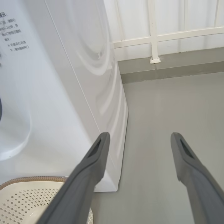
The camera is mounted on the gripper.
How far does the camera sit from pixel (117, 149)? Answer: 555mm
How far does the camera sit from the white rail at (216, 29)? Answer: 998mm
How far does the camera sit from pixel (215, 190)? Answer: 55mm
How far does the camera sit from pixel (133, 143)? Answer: 686mm
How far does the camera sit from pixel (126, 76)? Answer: 1174mm
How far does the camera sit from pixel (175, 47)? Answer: 1242mm
